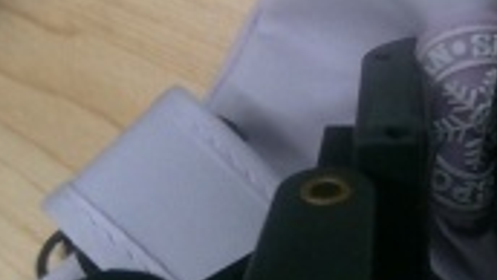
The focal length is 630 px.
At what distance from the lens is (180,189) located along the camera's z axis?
9.6 cm

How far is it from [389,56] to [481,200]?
0.087ft

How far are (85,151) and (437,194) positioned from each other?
9.4 centimetres

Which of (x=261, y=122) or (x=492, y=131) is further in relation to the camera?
(x=261, y=122)

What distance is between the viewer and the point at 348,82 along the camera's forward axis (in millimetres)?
114

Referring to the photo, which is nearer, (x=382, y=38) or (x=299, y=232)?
(x=299, y=232)

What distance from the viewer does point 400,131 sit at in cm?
7.8

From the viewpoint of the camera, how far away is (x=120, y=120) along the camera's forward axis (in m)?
0.160

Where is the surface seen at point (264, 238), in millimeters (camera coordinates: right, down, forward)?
(2, 10, 67)

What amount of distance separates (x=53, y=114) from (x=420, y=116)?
0.112m

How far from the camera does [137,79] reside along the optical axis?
0.162m

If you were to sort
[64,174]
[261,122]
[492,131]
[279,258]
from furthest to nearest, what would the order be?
[64,174] → [261,122] → [492,131] → [279,258]

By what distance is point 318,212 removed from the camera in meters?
0.069

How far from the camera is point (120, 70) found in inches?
6.48

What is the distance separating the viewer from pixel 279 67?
0.125m

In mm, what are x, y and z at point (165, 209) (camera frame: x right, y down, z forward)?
(-11, 10, 95)
